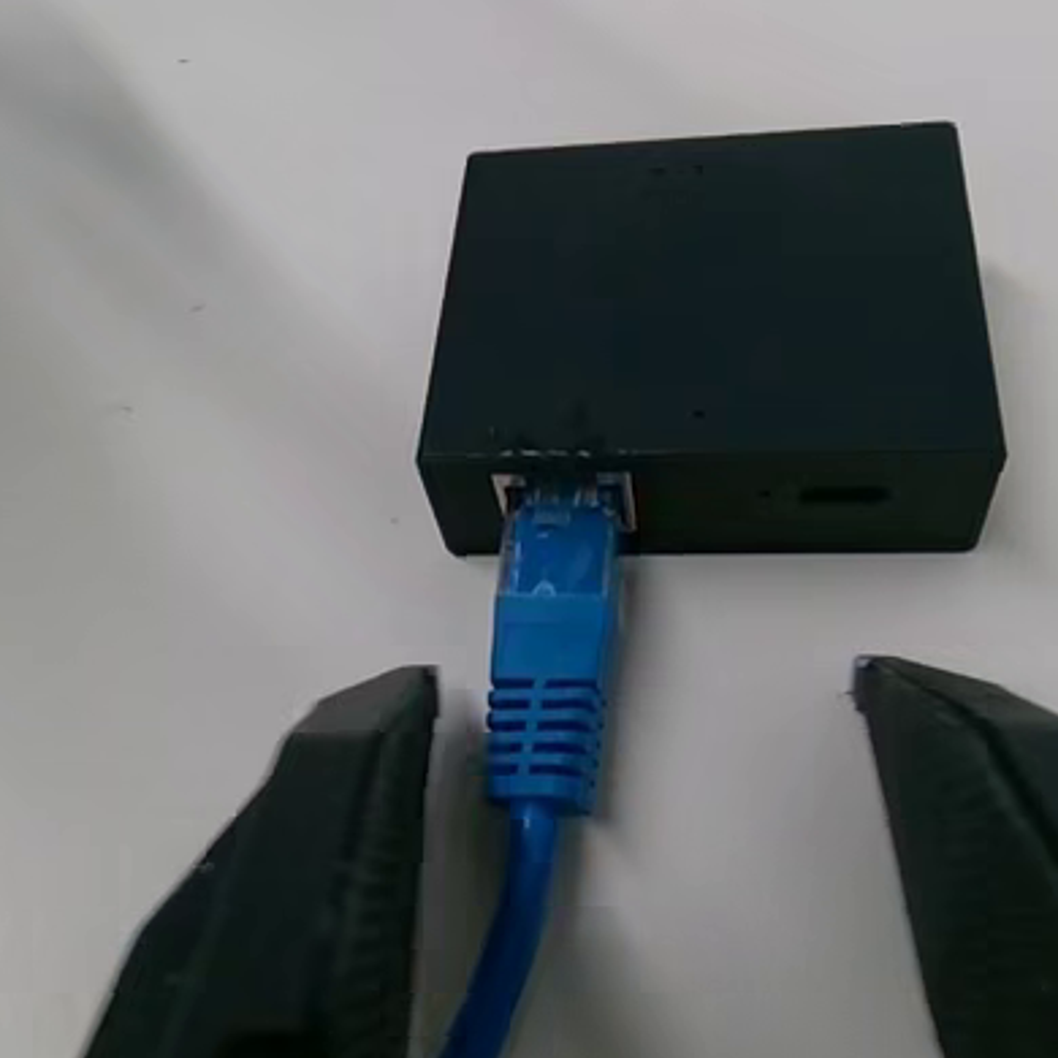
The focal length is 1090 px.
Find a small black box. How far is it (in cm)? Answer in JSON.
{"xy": [736, 324], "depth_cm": 10.7}
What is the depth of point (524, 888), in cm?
9.2
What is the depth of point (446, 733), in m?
0.11
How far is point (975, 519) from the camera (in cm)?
10.5
